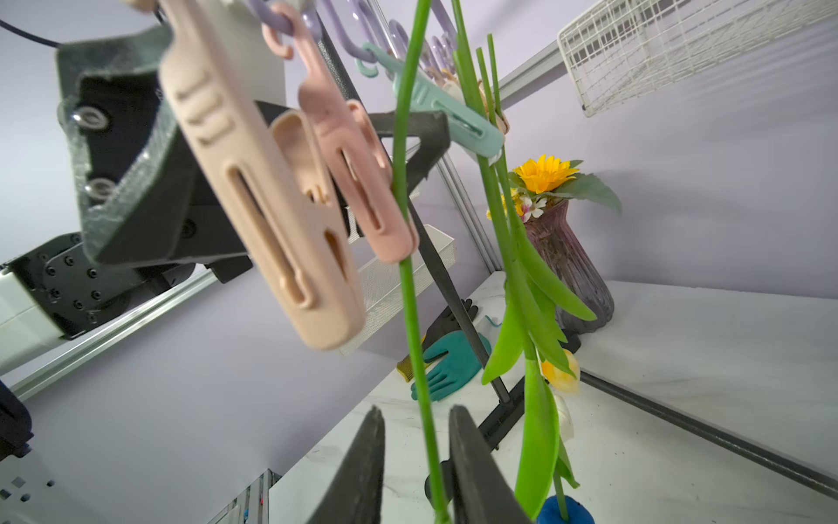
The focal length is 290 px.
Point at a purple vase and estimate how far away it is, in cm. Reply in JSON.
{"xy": [551, 235], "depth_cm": 45.3}
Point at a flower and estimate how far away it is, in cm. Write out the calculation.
Pixel: (545, 173)
Opposite edges: (524, 183), (566, 161)
Span in the image = √((566 − 524)² + (183 − 161)²) = 47 px
Physical span ≈ 6.8 cm
Depth = focal length × physical span ÷ span in the image = 290 × 6.8 ÷ 47 = 42.0 cm
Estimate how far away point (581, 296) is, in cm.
46.8
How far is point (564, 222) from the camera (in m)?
0.454
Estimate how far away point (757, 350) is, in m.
0.336
